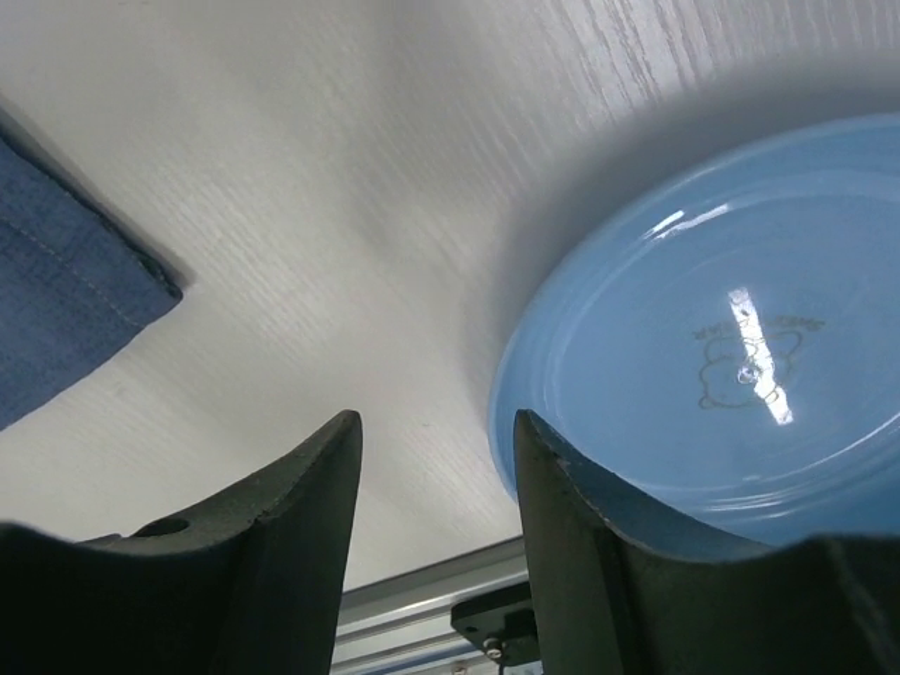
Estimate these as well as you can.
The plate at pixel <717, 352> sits 11.8 cm from the gripper's fingertips.
